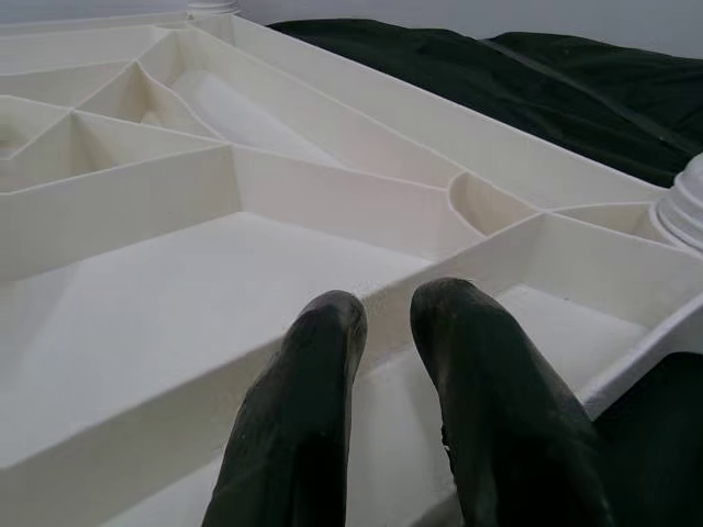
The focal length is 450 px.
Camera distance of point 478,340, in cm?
Roughly 7.1 centimeters
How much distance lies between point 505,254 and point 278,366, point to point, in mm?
Roughly 95 millimeters
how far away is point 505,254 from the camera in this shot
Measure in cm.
Roughly 14.2 centimeters
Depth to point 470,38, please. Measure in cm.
Roughly 46.0 centimeters
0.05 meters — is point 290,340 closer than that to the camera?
No
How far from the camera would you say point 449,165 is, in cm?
Roughly 17.7 centimeters
